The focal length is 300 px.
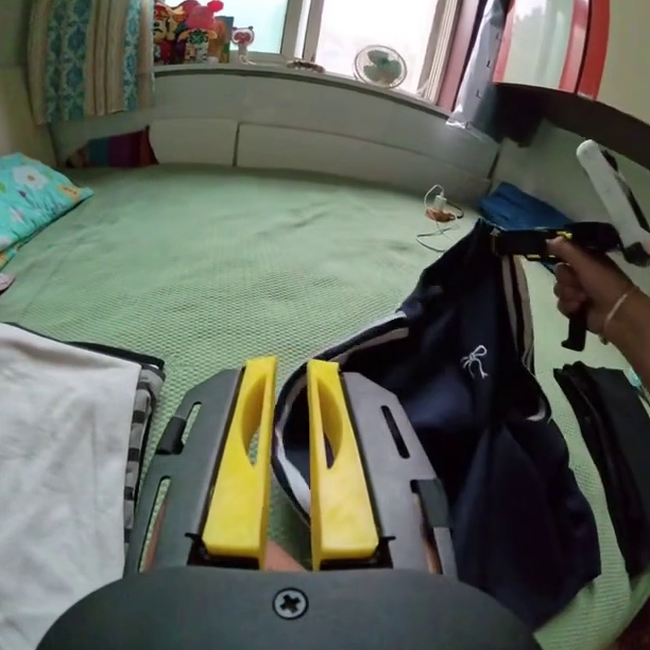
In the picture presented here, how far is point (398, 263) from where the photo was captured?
70.5 cm

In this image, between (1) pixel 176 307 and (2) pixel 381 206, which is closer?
(1) pixel 176 307

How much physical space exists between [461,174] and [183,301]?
165.1 cm

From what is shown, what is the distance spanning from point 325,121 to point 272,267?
3.490 ft

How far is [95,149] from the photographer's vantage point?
100.0 centimetres

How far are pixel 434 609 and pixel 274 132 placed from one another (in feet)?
4.958

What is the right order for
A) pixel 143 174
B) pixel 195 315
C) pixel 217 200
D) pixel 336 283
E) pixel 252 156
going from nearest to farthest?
pixel 195 315 → pixel 336 283 → pixel 217 200 → pixel 143 174 → pixel 252 156

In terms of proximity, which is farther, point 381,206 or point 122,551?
point 381,206

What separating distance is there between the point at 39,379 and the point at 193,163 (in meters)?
1.323

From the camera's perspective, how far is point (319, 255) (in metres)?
0.647

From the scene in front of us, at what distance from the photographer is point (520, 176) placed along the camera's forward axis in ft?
4.455

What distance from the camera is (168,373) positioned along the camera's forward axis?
32.5cm

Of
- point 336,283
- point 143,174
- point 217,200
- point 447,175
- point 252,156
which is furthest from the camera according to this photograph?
point 447,175

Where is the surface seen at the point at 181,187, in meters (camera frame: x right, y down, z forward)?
(-0.475, -0.490, 0.910)

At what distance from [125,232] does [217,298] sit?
0.396 m

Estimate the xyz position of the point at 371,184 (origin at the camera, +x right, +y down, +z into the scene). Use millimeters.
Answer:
(224, -668, 1353)

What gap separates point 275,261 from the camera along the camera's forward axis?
1.908ft

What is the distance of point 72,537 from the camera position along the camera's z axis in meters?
0.132

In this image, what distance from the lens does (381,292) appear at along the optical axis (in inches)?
22.62

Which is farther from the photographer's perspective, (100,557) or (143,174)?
(143,174)

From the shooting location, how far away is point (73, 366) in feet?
0.746

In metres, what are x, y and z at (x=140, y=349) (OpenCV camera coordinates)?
(-0.239, 0.025, 0.343)

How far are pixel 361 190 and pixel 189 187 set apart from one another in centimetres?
68.2
